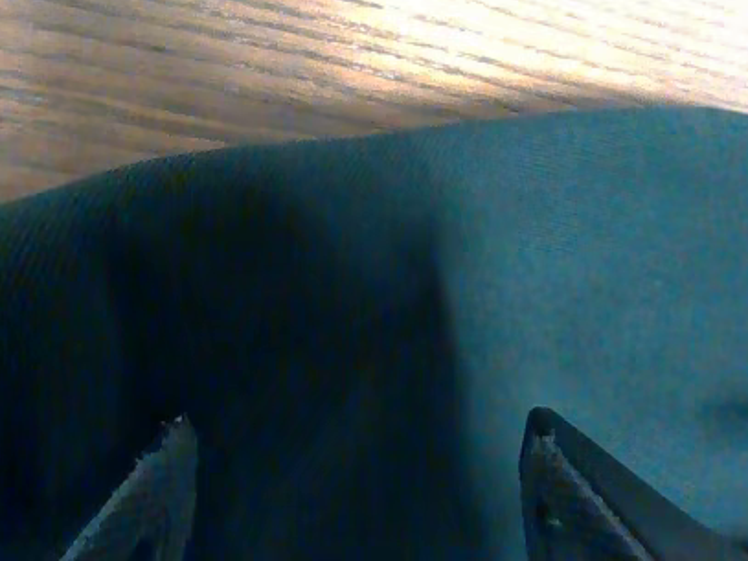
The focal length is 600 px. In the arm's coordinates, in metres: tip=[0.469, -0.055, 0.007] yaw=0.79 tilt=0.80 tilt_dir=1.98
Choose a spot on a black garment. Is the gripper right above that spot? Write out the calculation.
Black garment: at (646, 269)
Spot straight below the gripper: (306, 434)
Offset right in the image: about 0.086 m
Offset up in the image: about 0.038 m
Image right, in the arm's axes = (cos(yaw), sin(yaw)) = (cos(0.79), sin(0.79)) = (0.704, 0.710)
Image up, in the arm's axes = (-sin(yaw), cos(yaw)) = (-0.710, 0.704)
Move = offset right * image right + offset up * image up = 0.086 * (0.704, 0.710) + 0.038 * (-0.710, 0.704) = (0.034, 0.088) m
Goal = tip + move = (0.469, -0.055) + (0.034, 0.088) = (0.503, 0.033) m
Length of the move = sqrt(0.034^2 + 0.088^2) = 0.094 m
Lined up (within 0.02 m)? 0.094 >= 0.02, so no
